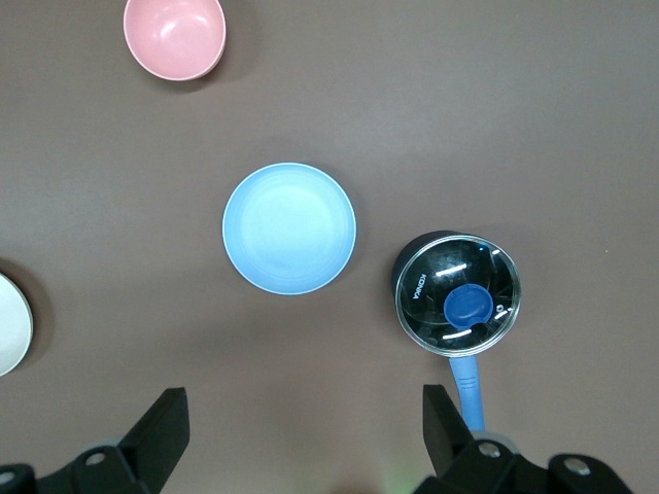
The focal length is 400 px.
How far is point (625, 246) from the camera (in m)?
0.610
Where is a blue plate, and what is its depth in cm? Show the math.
Location: (290, 230)
Endpoints: (221, 228), (356, 228)
Apparent span = 356 - 221 = 135 px
Actual span ~ 20.1 cm
Distance = focal length * actual span / apparent span = 400 * 20.1 / 135 = 59.6 cm
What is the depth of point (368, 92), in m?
0.584
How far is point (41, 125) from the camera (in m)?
0.603
